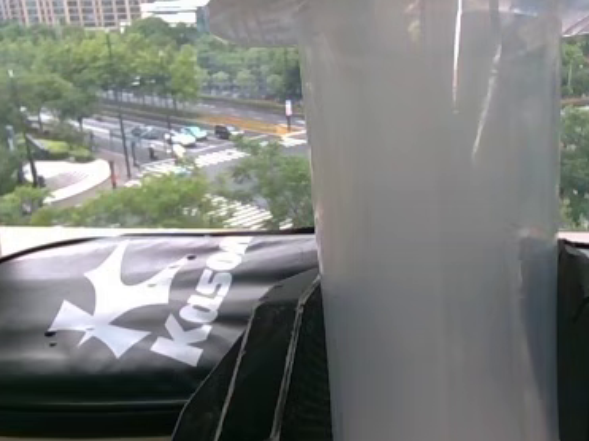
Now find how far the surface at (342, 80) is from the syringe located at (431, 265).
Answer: Around 2.6 cm.
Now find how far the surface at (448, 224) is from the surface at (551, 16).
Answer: Around 2.9 cm.
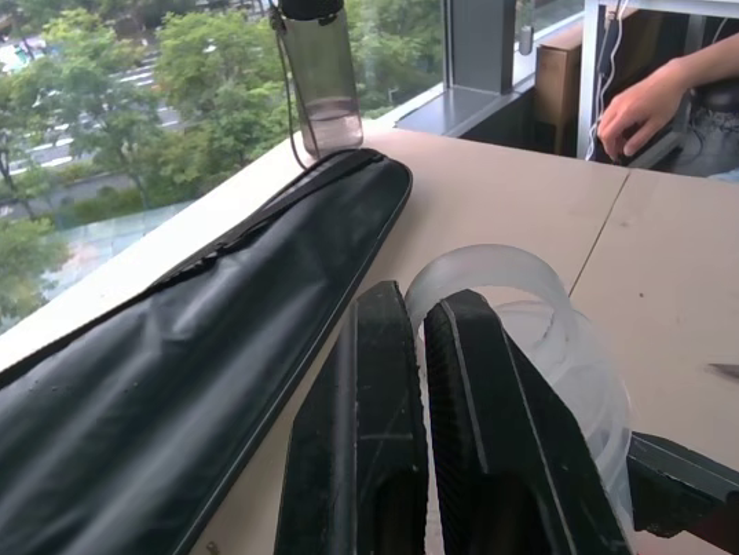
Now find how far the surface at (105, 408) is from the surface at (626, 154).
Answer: Around 76.8 cm.
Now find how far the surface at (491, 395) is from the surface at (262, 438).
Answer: Around 26.8 cm.
